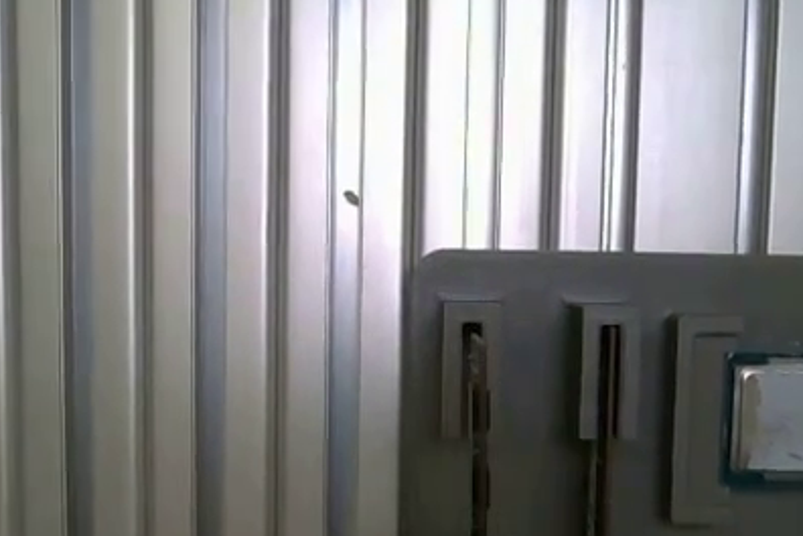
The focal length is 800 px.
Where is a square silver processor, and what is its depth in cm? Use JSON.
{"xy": [791, 427], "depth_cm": 21.7}
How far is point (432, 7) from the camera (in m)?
0.229
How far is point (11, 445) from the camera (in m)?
0.240
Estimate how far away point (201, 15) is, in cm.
23.1
